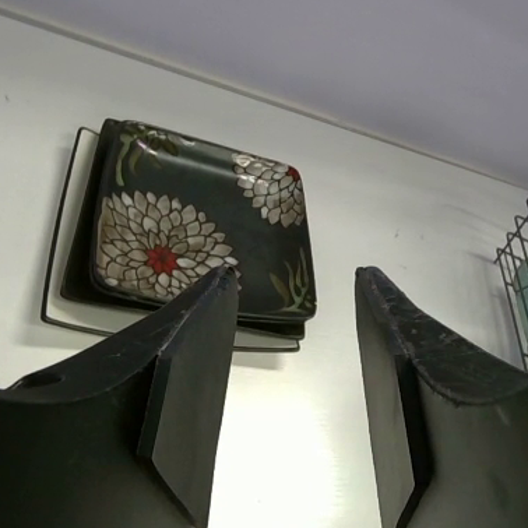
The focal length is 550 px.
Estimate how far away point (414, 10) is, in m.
0.713
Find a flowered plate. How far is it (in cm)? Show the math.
Position in the image: (186, 207)
Opposite edges: (94, 205), (307, 237)
Span in pixels = √((307 − 94)² + (237 − 205)²) = 215 px
True span ≈ 19.4 cm
Distance from the camera = focal length × true span ÷ span in pixels = 550 × 19.4 ÷ 215 = 49.6 cm
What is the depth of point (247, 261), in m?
0.488
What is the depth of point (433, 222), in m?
0.753
